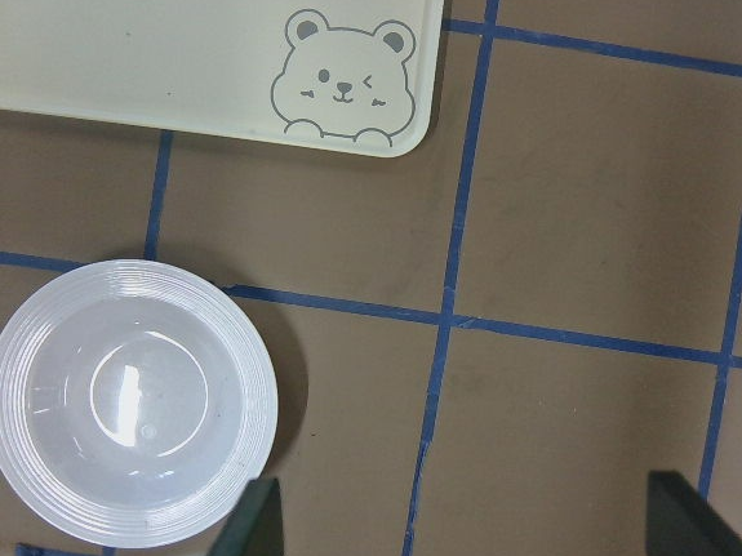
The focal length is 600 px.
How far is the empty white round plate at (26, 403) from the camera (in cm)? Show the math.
Physical size ≈ 22.6 cm
Opposite edges: (138, 261), (138, 547)
Apparent size = 547 − 261 = 286 px
Distance = focal length × physical size ÷ apparent size = 600 × 22.6 ÷ 286 = 47.4 cm
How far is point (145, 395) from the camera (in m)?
0.484
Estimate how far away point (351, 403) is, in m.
0.495
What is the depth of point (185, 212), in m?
0.485
